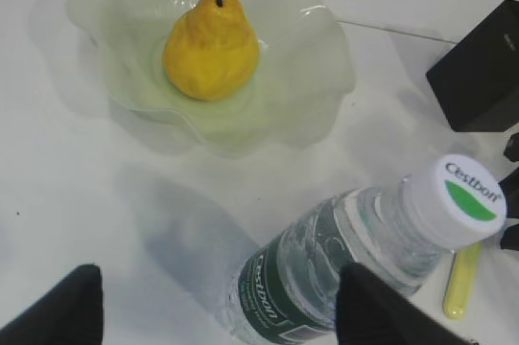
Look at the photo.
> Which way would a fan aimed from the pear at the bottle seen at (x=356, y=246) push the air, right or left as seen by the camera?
right
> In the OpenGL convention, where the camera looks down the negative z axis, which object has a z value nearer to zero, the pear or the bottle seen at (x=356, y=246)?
the bottle
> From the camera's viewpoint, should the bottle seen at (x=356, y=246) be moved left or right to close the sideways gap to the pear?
left
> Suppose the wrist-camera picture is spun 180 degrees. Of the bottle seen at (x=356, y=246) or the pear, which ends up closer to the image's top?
the bottle
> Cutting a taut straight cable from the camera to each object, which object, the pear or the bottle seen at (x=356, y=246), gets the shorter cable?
the bottle
